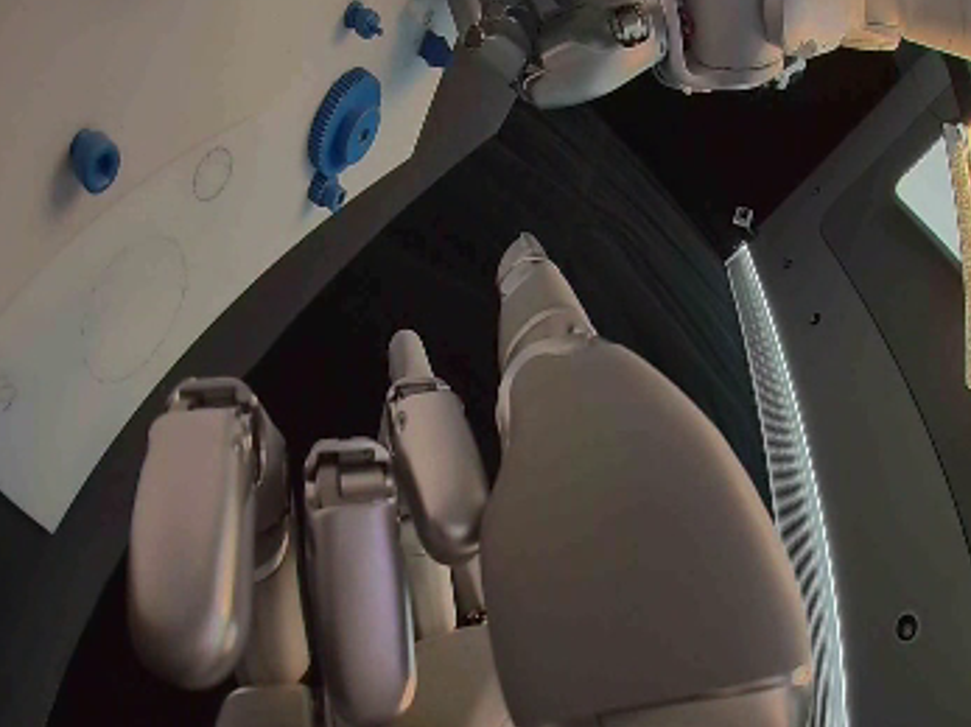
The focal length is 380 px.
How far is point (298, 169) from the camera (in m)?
0.199
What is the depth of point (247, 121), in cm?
13.4
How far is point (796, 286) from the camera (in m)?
1.909
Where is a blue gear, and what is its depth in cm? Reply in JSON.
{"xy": [345, 124], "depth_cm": 19.5}
